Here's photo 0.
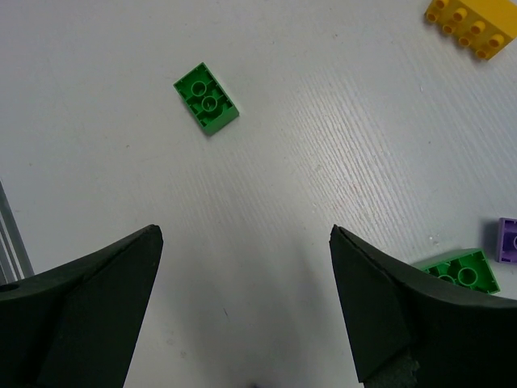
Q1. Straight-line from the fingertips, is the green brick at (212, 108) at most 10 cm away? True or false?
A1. false

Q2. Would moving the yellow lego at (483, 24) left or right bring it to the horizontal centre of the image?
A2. left

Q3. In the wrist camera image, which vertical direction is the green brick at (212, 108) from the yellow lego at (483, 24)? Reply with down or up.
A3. down

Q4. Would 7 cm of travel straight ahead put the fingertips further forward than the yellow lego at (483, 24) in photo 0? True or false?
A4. false

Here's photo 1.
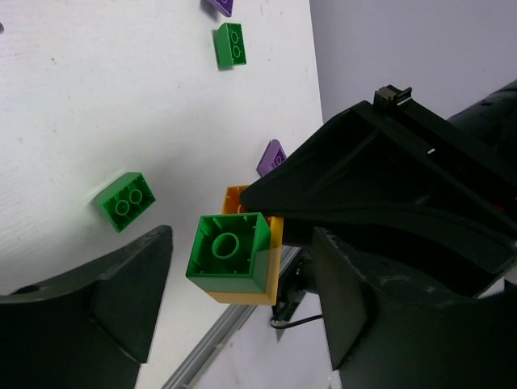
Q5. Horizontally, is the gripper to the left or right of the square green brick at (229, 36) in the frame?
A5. right

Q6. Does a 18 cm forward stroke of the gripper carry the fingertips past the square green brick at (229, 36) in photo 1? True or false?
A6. false

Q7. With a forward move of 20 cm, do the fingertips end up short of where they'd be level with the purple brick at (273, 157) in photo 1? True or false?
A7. true

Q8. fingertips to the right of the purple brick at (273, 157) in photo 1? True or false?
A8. false

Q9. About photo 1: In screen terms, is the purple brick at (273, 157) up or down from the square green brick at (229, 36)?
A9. down

